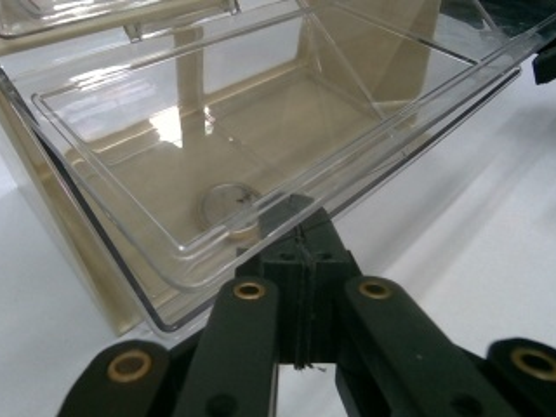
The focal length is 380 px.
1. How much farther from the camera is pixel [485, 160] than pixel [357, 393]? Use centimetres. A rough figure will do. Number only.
24
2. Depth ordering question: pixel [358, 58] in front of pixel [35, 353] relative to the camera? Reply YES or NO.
NO
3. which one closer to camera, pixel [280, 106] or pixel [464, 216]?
pixel [464, 216]
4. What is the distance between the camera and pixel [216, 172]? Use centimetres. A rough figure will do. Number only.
25
